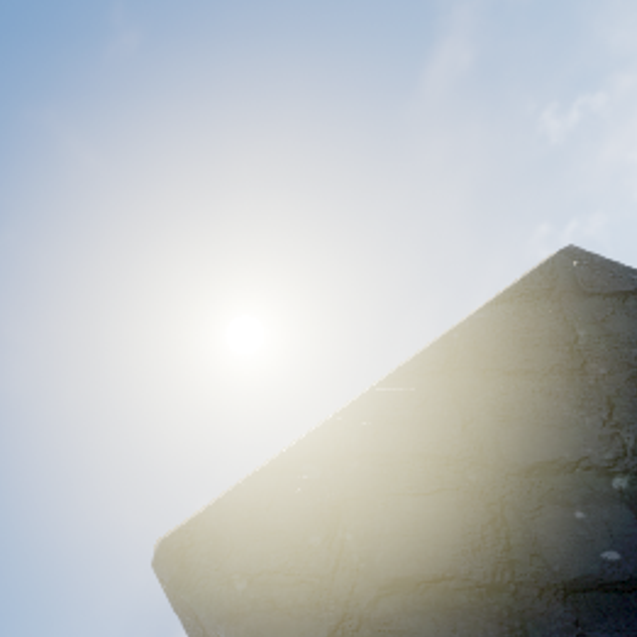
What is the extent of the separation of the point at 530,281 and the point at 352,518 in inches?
32.9

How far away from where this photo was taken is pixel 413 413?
1685mm

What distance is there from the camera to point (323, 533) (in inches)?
56.6

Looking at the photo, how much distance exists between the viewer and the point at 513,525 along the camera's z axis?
1.45 m

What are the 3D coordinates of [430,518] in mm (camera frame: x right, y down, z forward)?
(195, 381, 1466)

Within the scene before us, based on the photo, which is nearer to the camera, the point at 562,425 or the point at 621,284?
the point at 562,425

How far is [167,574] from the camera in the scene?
4.60ft

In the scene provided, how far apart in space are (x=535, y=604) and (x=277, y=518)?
1.52ft

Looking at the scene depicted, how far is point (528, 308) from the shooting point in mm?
1949

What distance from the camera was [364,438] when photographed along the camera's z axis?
5.35 feet

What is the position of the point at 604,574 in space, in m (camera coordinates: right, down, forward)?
(0.46, 0.44, 1.37)

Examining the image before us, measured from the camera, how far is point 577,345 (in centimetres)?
184

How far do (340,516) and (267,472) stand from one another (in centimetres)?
18

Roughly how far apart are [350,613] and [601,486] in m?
0.53

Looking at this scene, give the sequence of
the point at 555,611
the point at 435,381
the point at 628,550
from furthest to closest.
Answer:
the point at 435,381, the point at 628,550, the point at 555,611

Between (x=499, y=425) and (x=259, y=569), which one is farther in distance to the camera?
(x=499, y=425)

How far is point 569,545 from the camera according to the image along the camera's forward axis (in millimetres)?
1419

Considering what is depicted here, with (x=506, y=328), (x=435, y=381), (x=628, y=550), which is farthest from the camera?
(x=506, y=328)

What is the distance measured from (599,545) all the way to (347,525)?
16.7 inches

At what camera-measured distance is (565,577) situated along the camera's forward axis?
1.37 metres

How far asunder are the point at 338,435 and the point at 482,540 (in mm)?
361

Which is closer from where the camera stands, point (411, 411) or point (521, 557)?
point (521, 557)

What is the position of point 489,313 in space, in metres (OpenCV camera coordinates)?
(0.37, 0.01, 1.94)
